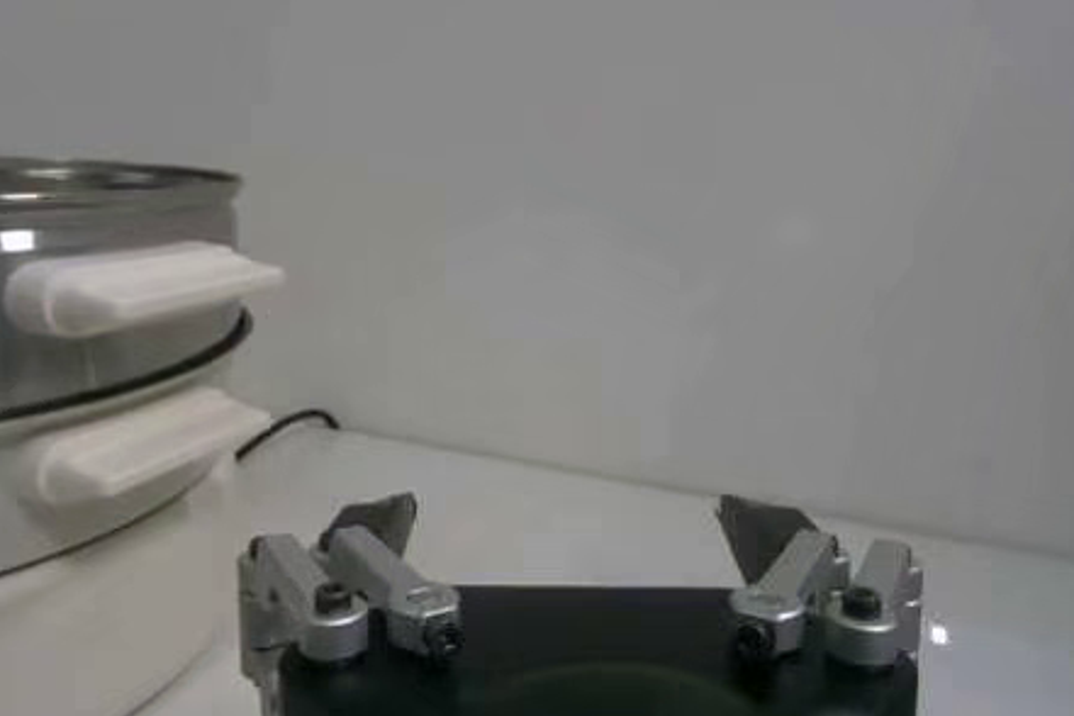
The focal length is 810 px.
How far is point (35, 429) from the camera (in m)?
0.267
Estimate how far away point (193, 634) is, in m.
0.355
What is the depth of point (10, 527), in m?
0.271
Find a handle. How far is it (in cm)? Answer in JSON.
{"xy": [93, 295], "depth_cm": 25.2}
